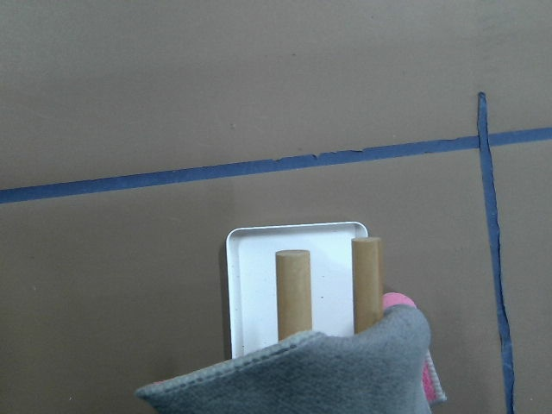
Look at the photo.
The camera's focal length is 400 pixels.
What depth does the camera see the point at <128, 97> at?
0.300 m, roughly.
Can you estimate how far the point at <381, 258> is from the point at <128, 97>?
approx 0.228 m
Guess how far the point at <381, 258> is from the lens.
Roughly 0.312 m from the viewpoint.
Check whether the distance from the camera to the point at <78, 261> exceeds 0.5 m.
no
Looking at this photo, what's the depth of the point at <483, 152>?
0.318 m from the camera.
